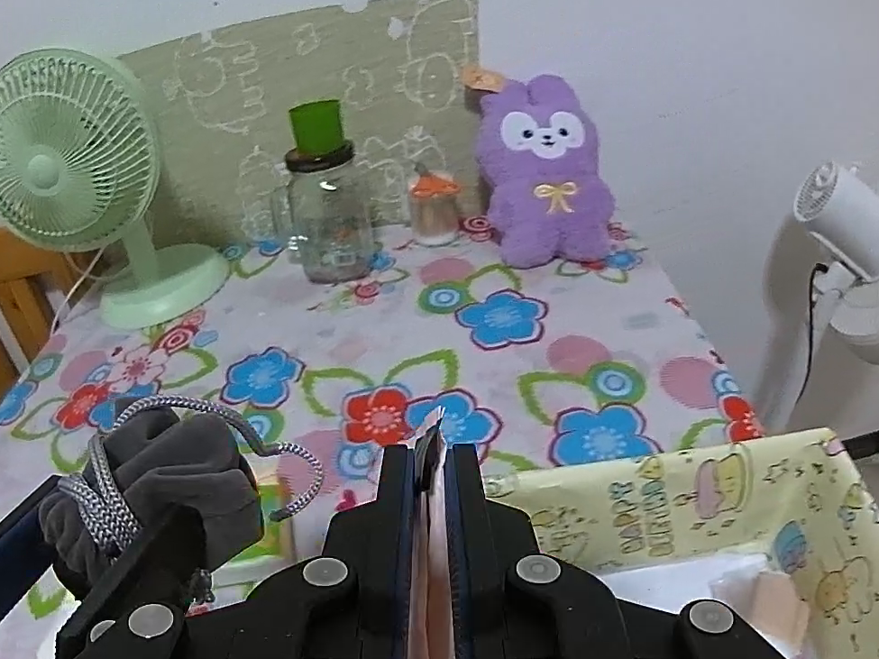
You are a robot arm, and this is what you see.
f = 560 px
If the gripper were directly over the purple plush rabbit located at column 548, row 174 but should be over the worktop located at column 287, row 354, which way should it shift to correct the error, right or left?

left

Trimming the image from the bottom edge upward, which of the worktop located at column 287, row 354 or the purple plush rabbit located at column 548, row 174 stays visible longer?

the purple plush rabbit

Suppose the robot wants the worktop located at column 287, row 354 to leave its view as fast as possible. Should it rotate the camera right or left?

right

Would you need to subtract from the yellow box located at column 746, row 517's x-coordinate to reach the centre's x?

yes

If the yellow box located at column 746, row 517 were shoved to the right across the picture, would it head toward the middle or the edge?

the edge

